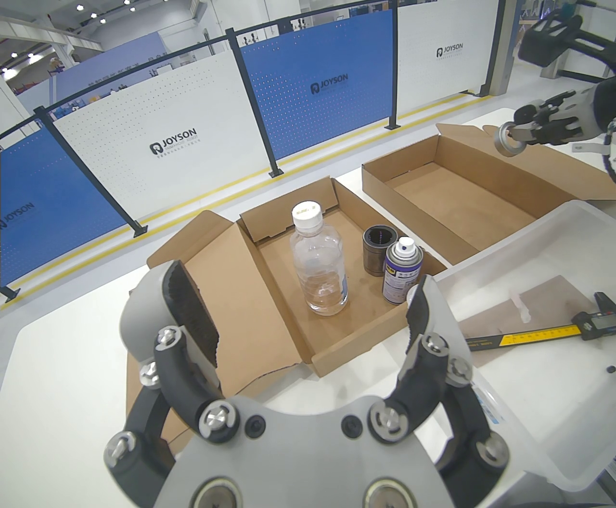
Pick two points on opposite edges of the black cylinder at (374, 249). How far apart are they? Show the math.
True size ≈ 8.0 cm
Edge pixels: (366, 271), (384, 225)
Apparent size = √((384 - 366)² + (271 - 225)²) = 49 px
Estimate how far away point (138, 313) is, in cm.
9.3
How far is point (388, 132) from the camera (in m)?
2.493
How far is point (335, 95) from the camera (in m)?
2.196
